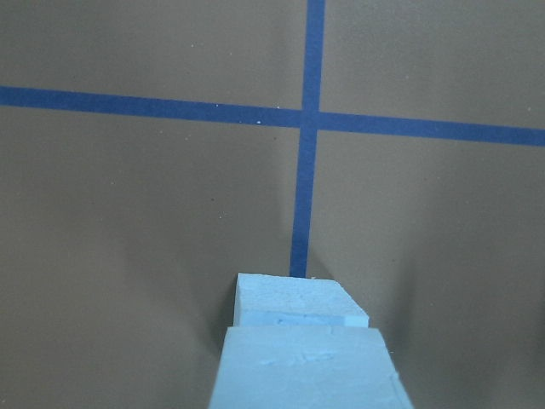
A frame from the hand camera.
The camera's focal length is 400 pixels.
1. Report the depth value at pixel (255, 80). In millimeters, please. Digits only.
218
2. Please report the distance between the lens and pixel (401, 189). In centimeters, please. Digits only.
23.3
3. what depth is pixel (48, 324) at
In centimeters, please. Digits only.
22.3
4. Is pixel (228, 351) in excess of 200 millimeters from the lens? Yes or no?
No
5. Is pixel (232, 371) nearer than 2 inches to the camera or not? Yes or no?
No
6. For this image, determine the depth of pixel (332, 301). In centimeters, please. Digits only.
18.6
